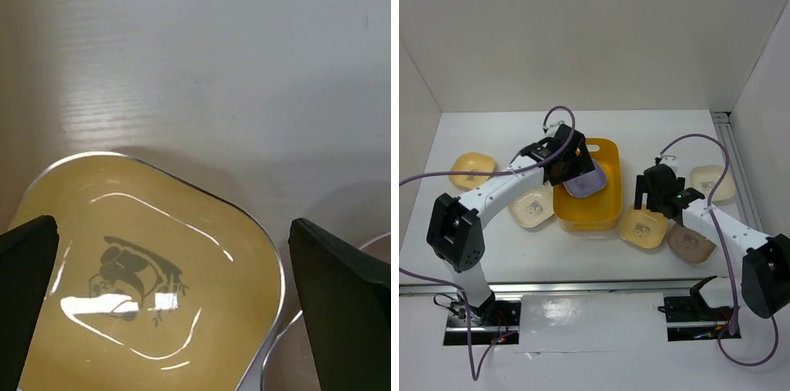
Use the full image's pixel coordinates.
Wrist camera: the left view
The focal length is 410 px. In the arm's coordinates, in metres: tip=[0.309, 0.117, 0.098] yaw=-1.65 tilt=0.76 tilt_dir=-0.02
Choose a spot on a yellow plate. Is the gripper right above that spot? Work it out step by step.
Yellow plate: pixel (148, 322)
Going straight down, the gripper lands at: (184, 198)
Offset right in the picture ≈ -0.023 m
Offset up in the picture ≈ -0.079 m
Picture right, in the arm's axes = (cos(yaw), sin(yaw)) = (cos(-1.65), sin(-1.65)) = (-0.079, -0.997)
Picture up, in the arm's axes = (-sin(yaw), cos(yaw)) = (0.997, -0.079)
Move = offset right × picture right + offset up × picture up = -0.023 × (-0.079, -0.997) + (-0.079) × (0.997, -0.079) = (-0.077, 0.029) m
New position = tip + move = (0.309, 0.117) + (-0.077, 0.029) = (0.232, 0.146) m
Distance to move = √((-0.077)² + 0.029²) = 0.082 m
Lined up (within 0.02 m)? 0.082 ≥ 0.02, so no
